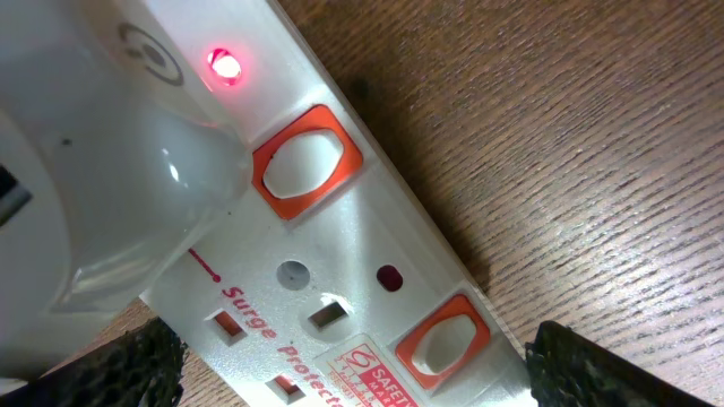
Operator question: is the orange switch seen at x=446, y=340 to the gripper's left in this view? No
